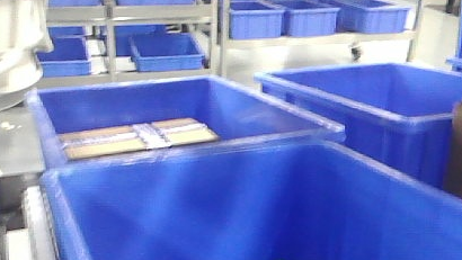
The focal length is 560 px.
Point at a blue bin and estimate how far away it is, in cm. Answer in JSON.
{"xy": [240, 114], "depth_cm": 93.4}
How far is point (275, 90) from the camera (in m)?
1.021
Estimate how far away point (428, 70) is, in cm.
109.7
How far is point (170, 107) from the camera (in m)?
1.035
